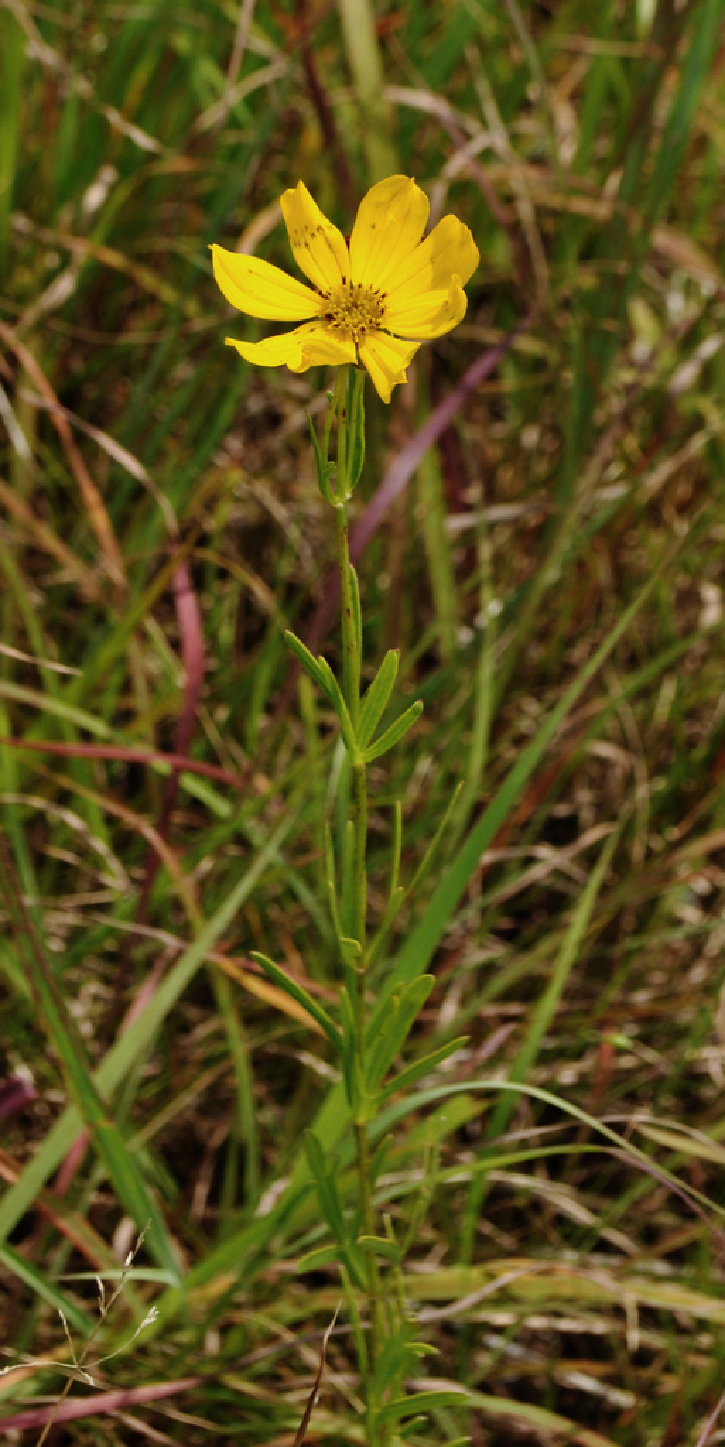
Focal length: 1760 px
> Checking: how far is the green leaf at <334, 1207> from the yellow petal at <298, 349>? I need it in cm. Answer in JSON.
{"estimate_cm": 17.7}
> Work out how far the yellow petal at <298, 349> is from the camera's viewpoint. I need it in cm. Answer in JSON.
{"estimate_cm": 30.8}
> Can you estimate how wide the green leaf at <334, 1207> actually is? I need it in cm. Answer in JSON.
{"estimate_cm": 0.4}
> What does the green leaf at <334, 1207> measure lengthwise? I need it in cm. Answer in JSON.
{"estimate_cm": 3.5}
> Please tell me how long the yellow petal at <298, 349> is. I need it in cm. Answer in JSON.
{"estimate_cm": 2.1}
